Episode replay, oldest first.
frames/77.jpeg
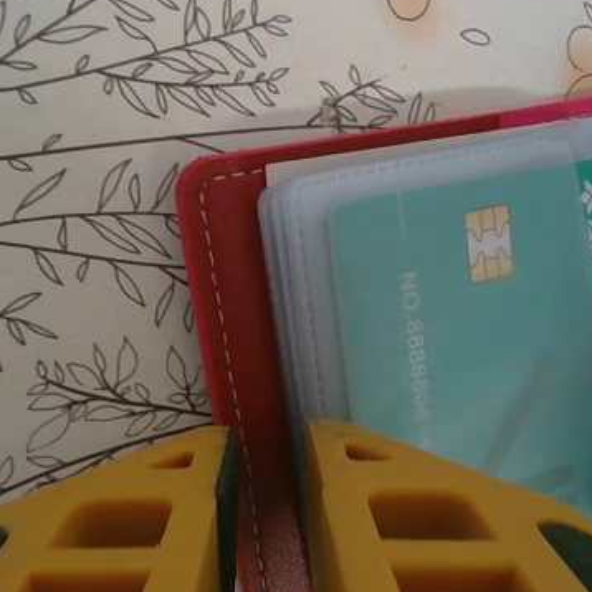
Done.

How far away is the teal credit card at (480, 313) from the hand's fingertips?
0.039 meters from the fingertips.
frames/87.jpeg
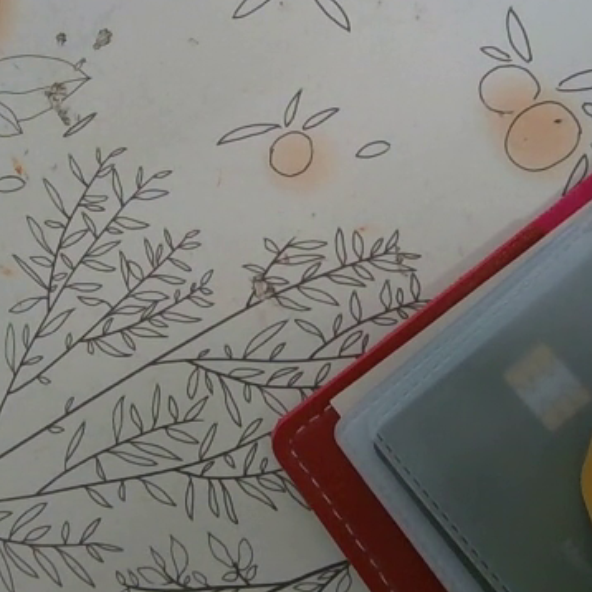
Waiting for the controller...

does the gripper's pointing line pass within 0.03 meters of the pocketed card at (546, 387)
no
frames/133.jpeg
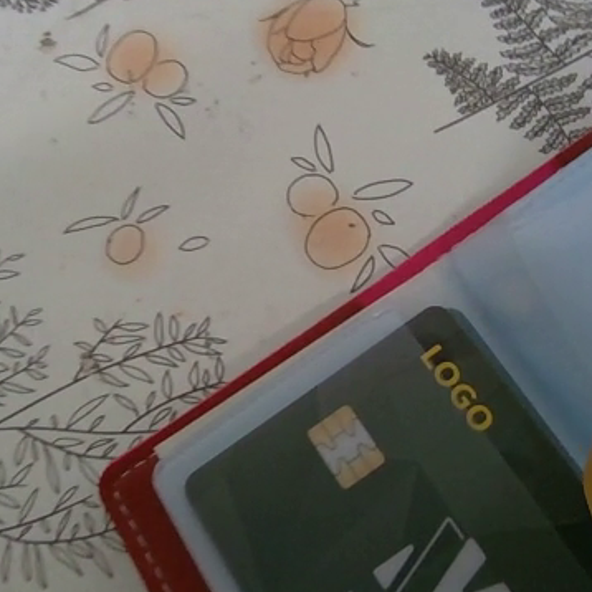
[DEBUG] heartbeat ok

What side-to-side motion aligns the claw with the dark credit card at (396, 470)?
Roughly 0.020 meters right for the dark credit card at (396, 470).
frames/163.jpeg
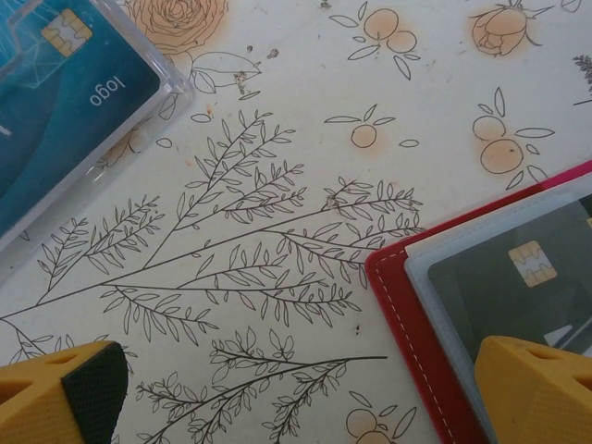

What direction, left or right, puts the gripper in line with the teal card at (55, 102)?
Left, judging by the image.
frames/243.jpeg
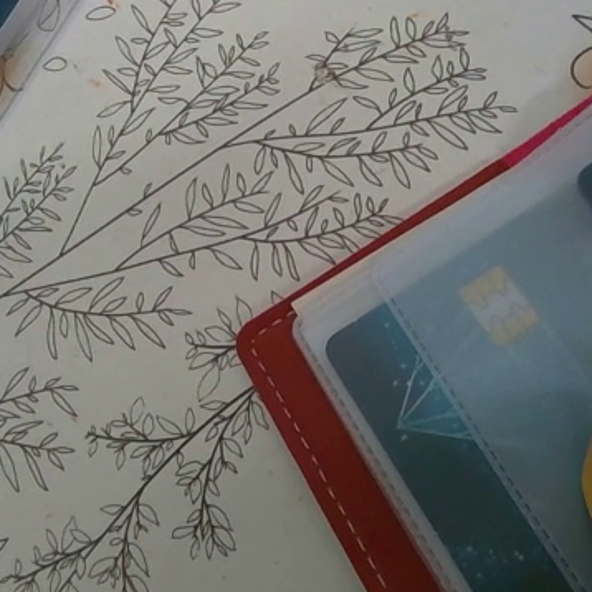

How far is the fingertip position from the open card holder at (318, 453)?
Close to 0.023 meters.
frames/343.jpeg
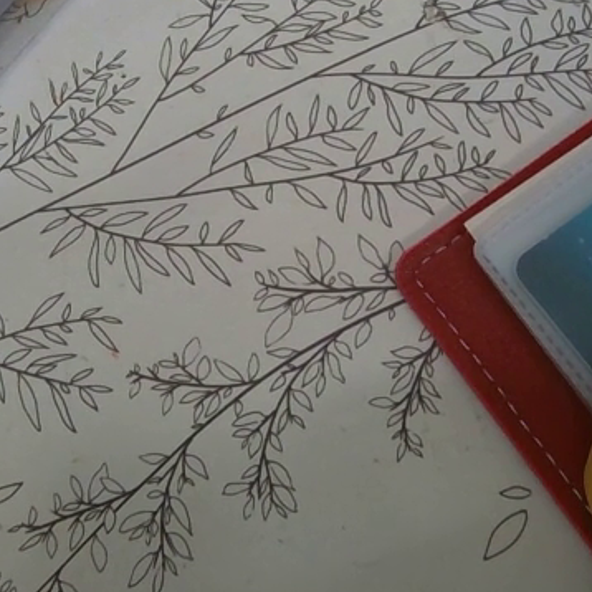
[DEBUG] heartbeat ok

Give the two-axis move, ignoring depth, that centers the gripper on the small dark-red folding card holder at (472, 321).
Just 0.032 meters right and 0.012 meters up.
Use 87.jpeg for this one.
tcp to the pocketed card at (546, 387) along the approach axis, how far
0.009 meters.
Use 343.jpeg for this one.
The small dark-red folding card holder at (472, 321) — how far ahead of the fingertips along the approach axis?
Estimated 0.017 meters.
